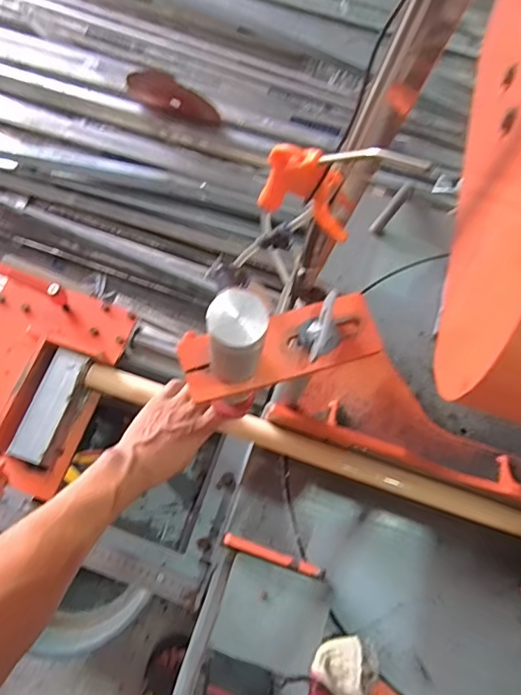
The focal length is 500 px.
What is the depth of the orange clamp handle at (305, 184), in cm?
41.0
